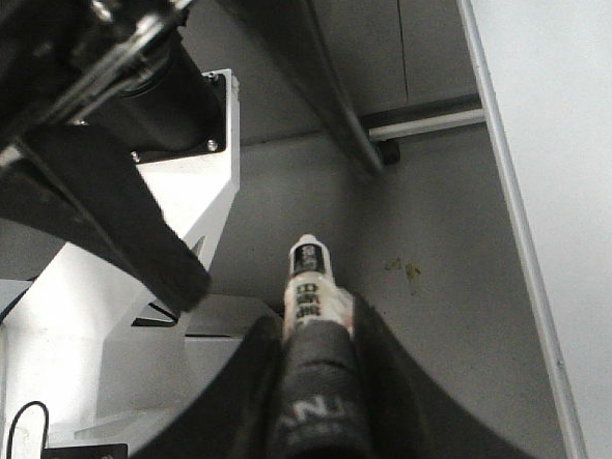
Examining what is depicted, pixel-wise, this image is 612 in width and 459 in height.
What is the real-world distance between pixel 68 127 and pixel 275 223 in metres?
1.127

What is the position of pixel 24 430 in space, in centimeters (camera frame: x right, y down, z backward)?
(-26.0, 18.5, -48.3)

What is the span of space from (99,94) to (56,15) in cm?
3.0

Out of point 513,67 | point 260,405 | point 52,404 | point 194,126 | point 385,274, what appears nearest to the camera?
point 260,405

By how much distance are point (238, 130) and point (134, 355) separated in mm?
257

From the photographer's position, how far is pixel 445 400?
77 mm

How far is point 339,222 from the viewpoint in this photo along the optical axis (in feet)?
4.047

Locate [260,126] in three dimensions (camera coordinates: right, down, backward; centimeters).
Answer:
(-11.5, -26.2, -129.7)

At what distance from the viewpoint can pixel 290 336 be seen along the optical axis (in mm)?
101

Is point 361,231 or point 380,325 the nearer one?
point 380,325

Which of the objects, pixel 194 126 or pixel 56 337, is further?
pixel 56 337

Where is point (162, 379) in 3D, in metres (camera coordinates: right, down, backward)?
(-0.155, 0.162, -0.560)

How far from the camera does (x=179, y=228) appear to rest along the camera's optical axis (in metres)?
0.452

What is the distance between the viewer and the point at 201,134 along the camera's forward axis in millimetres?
433

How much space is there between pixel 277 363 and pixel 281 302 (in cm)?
111.3

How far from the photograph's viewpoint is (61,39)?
0.127 meters

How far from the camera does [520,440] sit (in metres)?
0.977

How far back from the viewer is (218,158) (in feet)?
1.430

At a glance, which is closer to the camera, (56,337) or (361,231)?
(56,337)

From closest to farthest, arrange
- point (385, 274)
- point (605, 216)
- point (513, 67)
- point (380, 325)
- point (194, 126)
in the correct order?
1. point (380, 325)
2. point (605, 216)
3. point (194, 126)
4. point (513, 67)
5. point (385, 274)

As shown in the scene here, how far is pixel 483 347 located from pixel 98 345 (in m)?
0.798

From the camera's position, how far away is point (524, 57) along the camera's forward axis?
448 mm

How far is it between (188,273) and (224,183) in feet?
0.878
